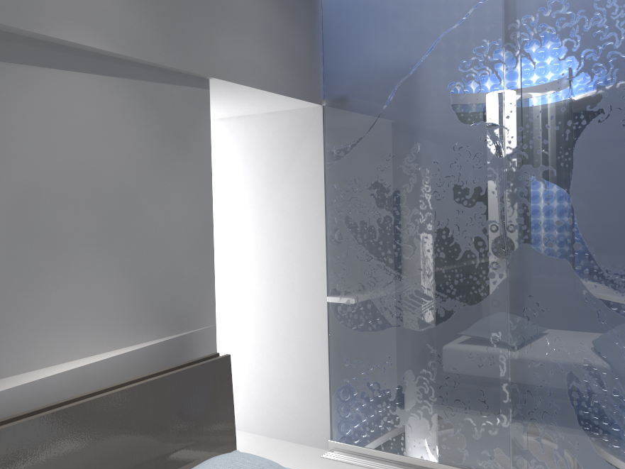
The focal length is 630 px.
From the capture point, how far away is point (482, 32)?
3060 millimetres

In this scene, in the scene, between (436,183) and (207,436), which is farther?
(436,183)

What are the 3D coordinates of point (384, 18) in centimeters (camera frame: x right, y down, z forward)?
(39, -115, 334)

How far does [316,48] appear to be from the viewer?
3.53 m

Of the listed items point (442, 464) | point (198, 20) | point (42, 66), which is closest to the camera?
point (42, 66)

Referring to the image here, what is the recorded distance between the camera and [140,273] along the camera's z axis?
8.06 ft

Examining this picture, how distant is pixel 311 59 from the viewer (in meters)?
3.49

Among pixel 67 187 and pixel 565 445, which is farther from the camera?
pixel 565 445

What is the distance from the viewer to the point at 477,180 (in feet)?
10.2

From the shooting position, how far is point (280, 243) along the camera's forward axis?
380cm

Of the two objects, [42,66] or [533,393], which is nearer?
[42,66]

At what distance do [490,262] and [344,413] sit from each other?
4.01 ft

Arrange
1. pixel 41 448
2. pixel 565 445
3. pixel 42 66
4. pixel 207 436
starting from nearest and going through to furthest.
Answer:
pixel 41 448
pixel 42 66
pixel 207 436
pixel 565 445

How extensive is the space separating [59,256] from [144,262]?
38 centimetres

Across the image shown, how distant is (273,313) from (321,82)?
4.62ft

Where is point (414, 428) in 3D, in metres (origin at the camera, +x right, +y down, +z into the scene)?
(0.54, 1.03, 3.36)

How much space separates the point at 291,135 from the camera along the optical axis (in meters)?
3.72

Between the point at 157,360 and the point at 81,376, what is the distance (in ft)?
1.29

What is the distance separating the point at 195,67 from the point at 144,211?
0.67m

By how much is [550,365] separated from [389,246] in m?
0.98

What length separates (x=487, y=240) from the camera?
3100 millimetres

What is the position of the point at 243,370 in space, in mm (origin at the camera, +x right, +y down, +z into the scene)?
(-437, 859, 4007)

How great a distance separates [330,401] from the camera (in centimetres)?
368
